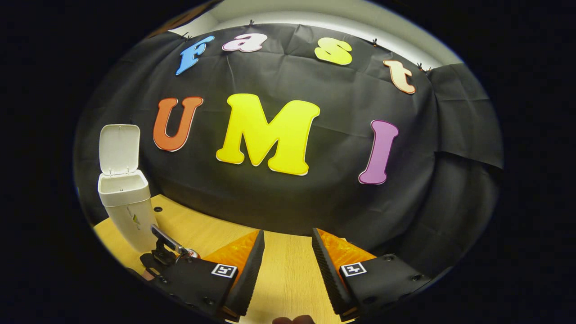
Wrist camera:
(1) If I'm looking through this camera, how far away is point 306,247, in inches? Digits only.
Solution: 22.3
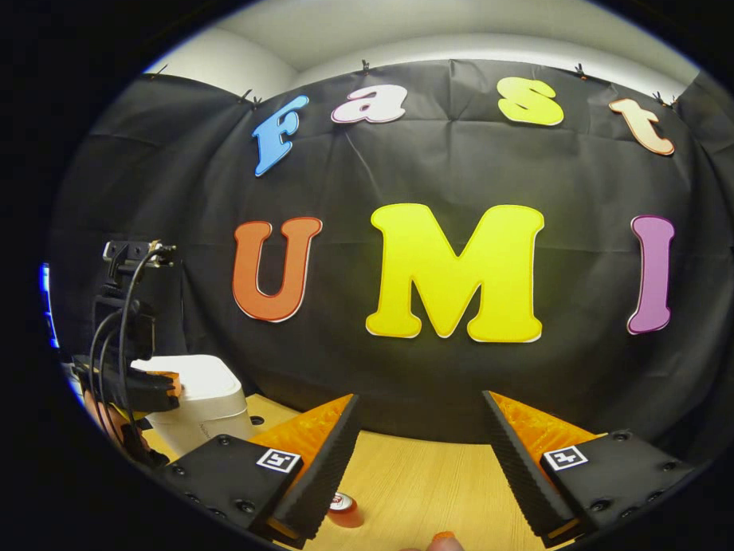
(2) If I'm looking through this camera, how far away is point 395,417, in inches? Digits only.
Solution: 21.3
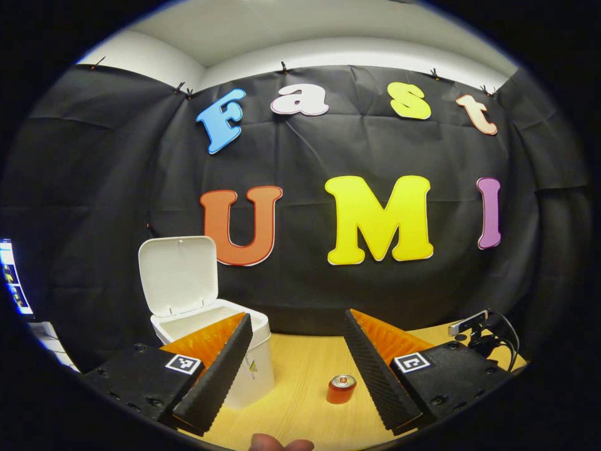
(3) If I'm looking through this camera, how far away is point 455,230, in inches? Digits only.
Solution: 20.7
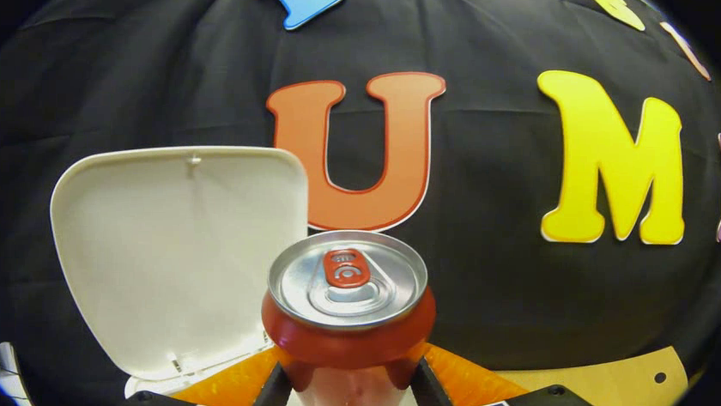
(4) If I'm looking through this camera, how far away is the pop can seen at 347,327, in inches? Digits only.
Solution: 2.9
